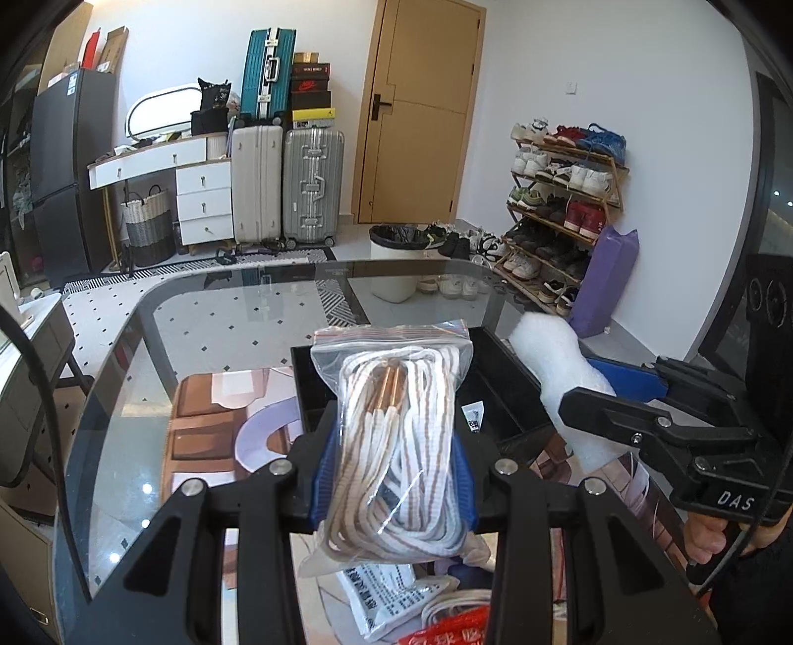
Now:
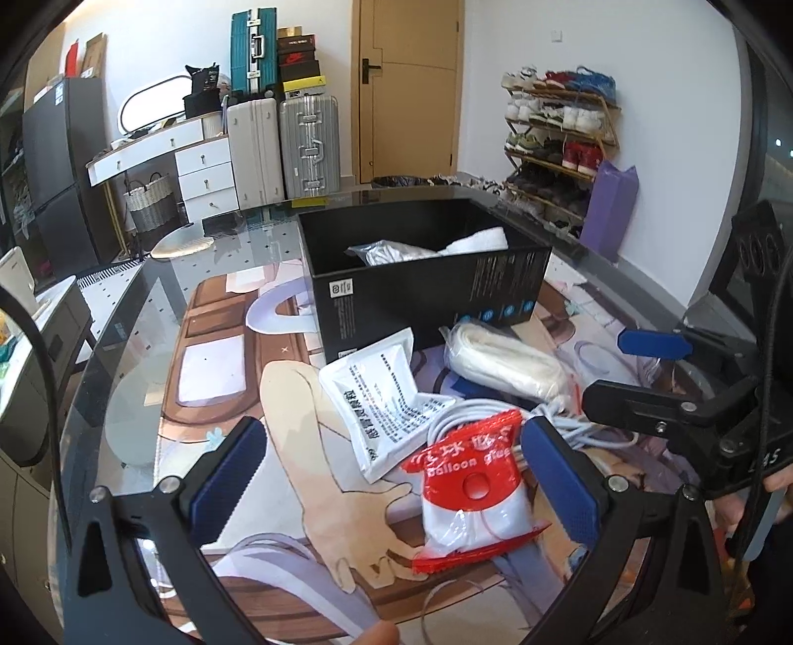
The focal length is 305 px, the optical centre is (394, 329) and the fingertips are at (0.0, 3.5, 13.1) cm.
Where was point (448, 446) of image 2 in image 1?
[441, 637]
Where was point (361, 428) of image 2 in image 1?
[361, 601]
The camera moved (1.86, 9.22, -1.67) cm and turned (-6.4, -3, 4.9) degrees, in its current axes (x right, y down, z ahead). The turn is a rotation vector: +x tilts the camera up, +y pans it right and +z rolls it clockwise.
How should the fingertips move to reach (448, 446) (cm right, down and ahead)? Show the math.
In image 1: (441, 637)
Lens distortion: too large to triangulate
Depth by eye ≈ 12.7 cm
Right of the camera ≈ 2.4 cm
Down from the camera ≈ 5.2 cm
Offset = (right, down, depth) - fingertips = (2.4, 5.2, 12.7) - (0.0, 3.5, 13.1) = (2.4, 1.7, -0.4) cm
If I closed now, would that point be between the fingertips? maybe
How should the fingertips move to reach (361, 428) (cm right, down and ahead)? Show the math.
In image 1: (361, 601)
Lens distortion: too large to triangulate
Depth by eye ≈ 16.0 cm
Right of the camera ≈ -1.8 cm
Down from the camera ≈ 5.4 cm
Offset = (right, down, depth) - fingertips = (-1.8, 5.4, 16.0) - (0.0, 3.5, 13.1) = (-1.8, 1.9, 2.9) cm
If I closed now, would that point be between the fingertips? no
